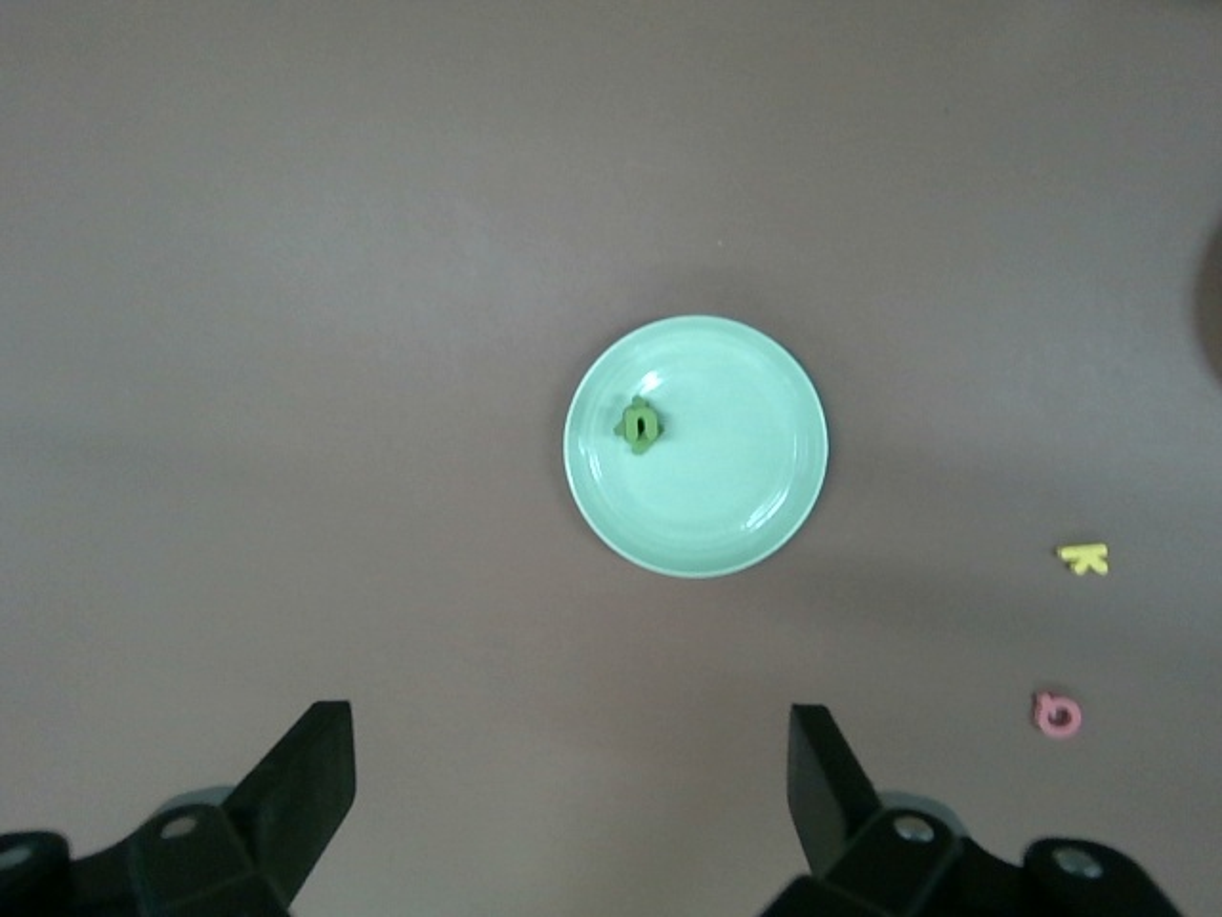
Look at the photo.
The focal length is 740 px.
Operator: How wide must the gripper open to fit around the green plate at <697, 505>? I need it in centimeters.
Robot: I'd say 20.0 cm.
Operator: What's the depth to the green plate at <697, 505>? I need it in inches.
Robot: Depth: 23.3 in.
